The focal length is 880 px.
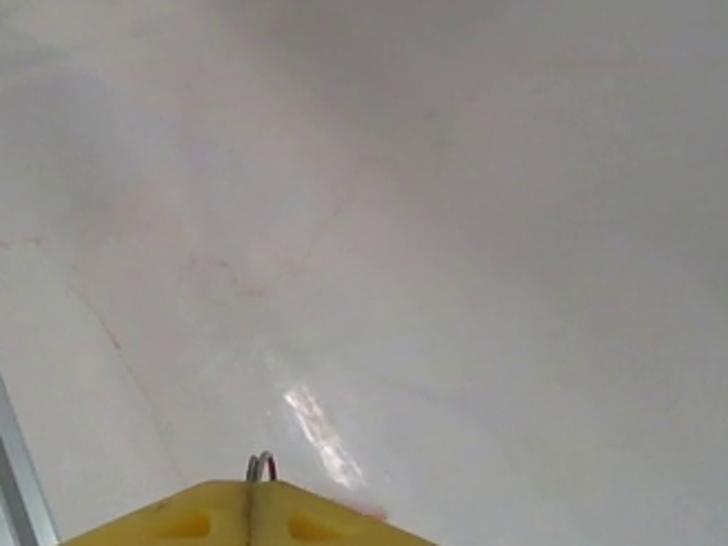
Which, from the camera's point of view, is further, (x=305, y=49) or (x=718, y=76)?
(x=305, y=49)

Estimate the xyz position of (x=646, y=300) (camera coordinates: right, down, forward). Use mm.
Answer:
(68, 6, 223)

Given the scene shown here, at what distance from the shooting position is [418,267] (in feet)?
0.829

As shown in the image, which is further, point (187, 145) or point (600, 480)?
point (187, 145)

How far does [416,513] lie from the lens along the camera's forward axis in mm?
237

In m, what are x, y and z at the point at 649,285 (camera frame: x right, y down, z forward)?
(0.068, 0.003, 0.223)

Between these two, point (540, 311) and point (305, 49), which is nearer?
point (540, 311)

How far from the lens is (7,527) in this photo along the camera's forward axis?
0.306 meters

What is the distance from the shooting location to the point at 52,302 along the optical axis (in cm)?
32.1

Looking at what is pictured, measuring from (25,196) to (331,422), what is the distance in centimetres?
17.2

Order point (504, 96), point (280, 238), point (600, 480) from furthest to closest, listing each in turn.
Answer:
point (280, 238)
point (504, 96)
point (600, 480)

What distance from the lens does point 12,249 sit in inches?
13.34

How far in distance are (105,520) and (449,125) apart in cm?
16.9

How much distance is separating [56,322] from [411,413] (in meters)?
0.147

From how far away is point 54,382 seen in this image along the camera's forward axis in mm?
310

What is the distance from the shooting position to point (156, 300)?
0.973 feet

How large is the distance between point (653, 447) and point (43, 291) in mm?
221

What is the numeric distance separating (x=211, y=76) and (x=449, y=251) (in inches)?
4.61

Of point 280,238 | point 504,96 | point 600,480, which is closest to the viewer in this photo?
point 600,480

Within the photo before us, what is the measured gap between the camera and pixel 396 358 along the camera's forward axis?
0.820ft

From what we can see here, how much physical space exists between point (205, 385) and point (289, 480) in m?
0.044

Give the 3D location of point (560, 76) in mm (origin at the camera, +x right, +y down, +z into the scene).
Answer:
(53, -54, 246)

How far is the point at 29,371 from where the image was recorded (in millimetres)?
318
